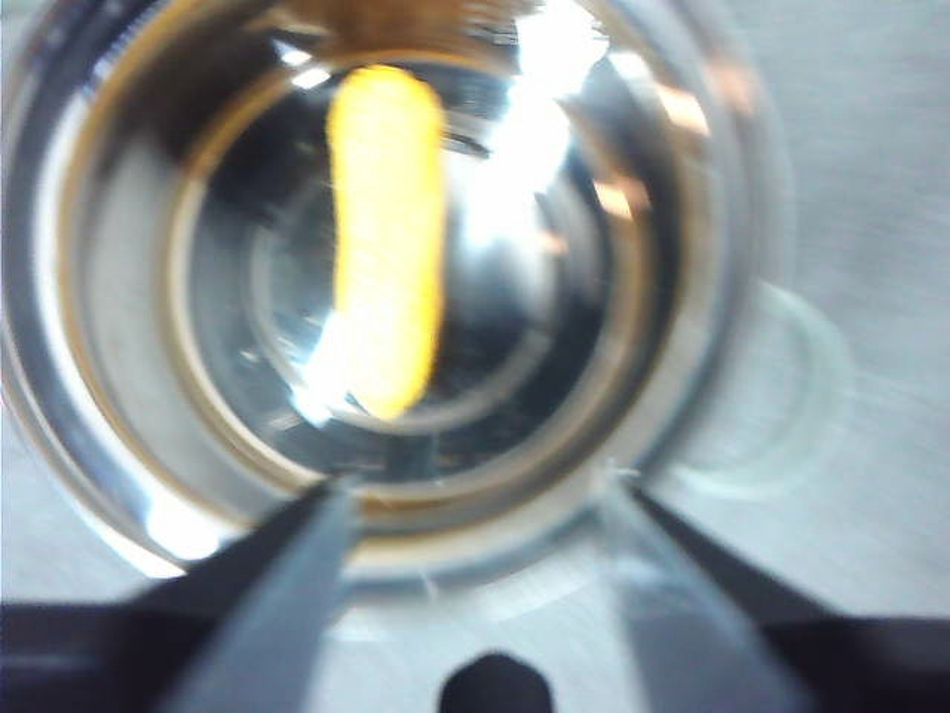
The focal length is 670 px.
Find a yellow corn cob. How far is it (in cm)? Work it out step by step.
Location: (388, 118)
Opposite edges: (385, 67), (391, 417)
Apparent size = √((391 - 385)² + (417 - 67)²) = 350 px
Physical size ≈ 13.9 cm
Depth = focal length · physical size / apparent size = 670 · 13.9 / 350 = 26.6 cm
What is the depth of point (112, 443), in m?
0.217
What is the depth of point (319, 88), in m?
0.270
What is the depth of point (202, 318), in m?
0.277
